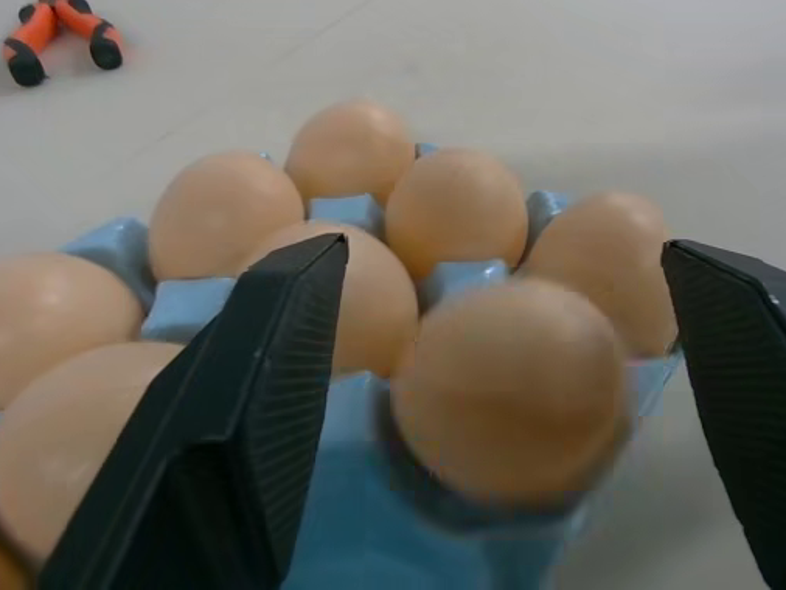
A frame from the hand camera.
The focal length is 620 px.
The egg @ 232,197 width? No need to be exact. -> 44 millimetres
